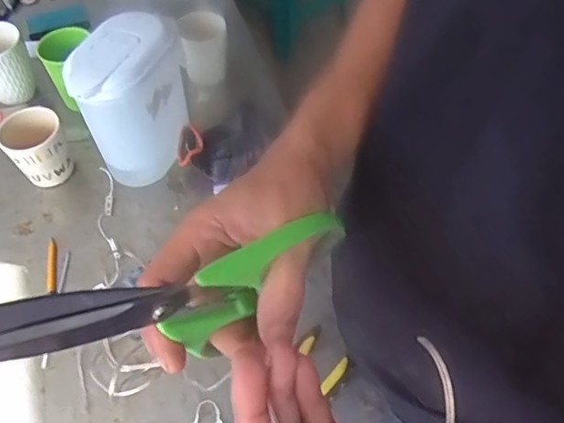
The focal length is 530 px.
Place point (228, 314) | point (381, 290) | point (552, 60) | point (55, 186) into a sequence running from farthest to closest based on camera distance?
point (55, 186)
point (381, 290)
point (228, 314)
point (552, 60)

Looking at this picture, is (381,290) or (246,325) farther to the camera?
(381,290)

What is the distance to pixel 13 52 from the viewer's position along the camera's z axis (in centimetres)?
74.8

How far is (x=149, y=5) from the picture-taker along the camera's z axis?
105.0cm

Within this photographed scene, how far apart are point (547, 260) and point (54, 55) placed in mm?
710

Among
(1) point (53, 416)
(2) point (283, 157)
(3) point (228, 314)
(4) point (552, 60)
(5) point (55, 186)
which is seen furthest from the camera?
(5) point (55, 186)

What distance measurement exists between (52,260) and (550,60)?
591 millimetres

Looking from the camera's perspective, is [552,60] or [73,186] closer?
[552,60]

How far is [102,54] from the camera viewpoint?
0.582 meters

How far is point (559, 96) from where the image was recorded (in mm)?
222

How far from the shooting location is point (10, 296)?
644 mm

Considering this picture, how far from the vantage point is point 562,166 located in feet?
0.770

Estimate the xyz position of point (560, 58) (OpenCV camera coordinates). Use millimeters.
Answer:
(117, -64, 216)

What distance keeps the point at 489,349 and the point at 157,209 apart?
0.474 m

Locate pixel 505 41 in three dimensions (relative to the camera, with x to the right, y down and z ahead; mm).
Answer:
(103, -79, 236)

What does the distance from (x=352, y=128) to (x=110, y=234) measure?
1.396ft

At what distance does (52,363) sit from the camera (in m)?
0.585

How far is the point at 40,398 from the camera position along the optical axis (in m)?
0.575

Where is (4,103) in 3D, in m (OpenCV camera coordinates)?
(-0.433, -0.170, 0.821)

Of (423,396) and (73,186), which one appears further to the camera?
(73,186)

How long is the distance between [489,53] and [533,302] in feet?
0.443

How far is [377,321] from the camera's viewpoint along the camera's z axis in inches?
15.91

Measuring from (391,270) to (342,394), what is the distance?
8.91 inches
